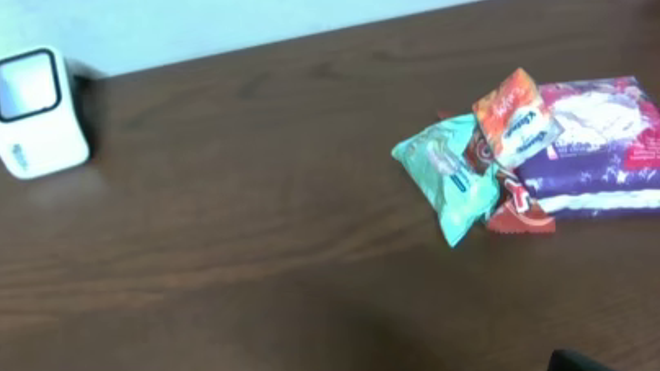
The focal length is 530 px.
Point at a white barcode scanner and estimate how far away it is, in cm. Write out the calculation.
Pixel: (41, 129)
Endpoints: (43, 48), (43, 174)
Size in the image = 174 - 48 = 126 px
Real size ≈ 13.7 cm
Depth = focal length × real size / size in the image = 530 × 13.7 / 126 = 57.6 cm
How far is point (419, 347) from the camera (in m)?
0.40
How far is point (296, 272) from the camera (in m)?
0.45
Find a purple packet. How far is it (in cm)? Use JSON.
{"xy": [618, 169], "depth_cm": 40.5}
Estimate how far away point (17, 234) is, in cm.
53.0
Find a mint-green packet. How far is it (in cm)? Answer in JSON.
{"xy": [461, 192], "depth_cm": 43.2}
